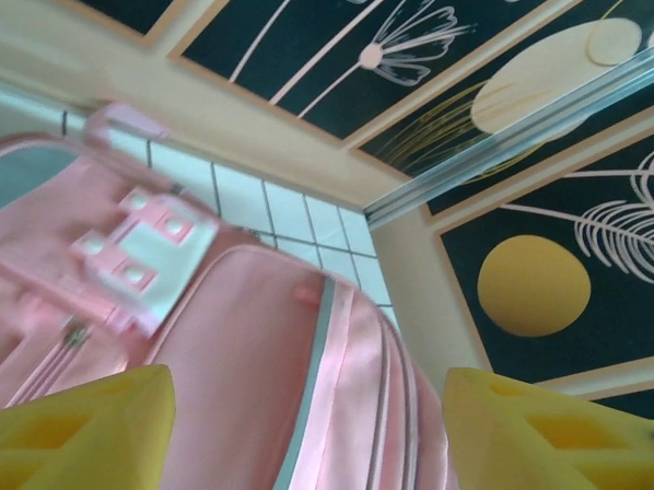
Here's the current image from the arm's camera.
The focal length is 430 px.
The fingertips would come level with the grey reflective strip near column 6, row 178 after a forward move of 21 cm.
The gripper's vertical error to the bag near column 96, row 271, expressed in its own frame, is 8 cm down.
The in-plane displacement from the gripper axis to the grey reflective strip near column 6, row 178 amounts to 21 cm to the left and 3 cm down.
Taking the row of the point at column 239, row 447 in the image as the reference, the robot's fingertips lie above it.
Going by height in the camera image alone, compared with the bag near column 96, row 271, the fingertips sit lower.
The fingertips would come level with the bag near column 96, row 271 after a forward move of 18 cm.
